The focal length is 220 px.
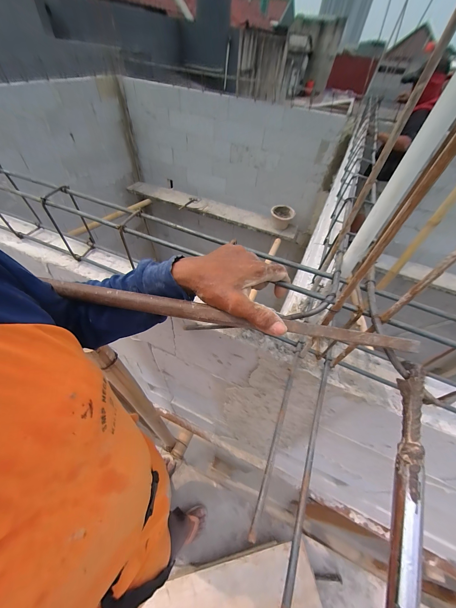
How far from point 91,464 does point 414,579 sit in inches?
12.80

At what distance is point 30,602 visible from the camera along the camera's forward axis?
149 millimetres

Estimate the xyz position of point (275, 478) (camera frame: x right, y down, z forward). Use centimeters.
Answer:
(23.3, 84.8, 107.7)

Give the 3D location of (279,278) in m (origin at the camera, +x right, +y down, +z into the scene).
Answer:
(0.069, -0.034, 0.297)

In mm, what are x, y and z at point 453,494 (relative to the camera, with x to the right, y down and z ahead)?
(493, 415, 484)

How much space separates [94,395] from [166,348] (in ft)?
1.222

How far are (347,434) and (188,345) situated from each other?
42.0 cm

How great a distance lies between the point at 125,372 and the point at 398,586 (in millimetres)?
651

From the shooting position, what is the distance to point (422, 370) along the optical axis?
250 millimetres

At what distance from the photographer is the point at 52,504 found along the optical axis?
0.173 meters

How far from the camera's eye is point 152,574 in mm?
413

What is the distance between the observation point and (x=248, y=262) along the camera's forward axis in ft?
0.892

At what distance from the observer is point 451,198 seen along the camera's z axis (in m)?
1.498

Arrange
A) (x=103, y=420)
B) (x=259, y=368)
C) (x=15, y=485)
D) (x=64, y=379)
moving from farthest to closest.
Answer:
(x=259, y=368)
(x=103, y=420)
(x=64, y=379)
(x=15, y=485)

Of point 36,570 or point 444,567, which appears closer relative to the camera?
point 36,570

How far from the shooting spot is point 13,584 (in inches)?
5.52

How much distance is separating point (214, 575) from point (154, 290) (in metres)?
1.301

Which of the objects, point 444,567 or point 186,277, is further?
point 444,567

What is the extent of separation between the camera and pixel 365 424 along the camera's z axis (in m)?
0.444

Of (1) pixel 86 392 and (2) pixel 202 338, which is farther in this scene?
(2) pixel 202 338

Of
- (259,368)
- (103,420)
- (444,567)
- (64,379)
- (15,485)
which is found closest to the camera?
(15,485)

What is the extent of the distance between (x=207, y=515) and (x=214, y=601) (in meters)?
0.272

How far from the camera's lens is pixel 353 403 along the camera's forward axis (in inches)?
15.63
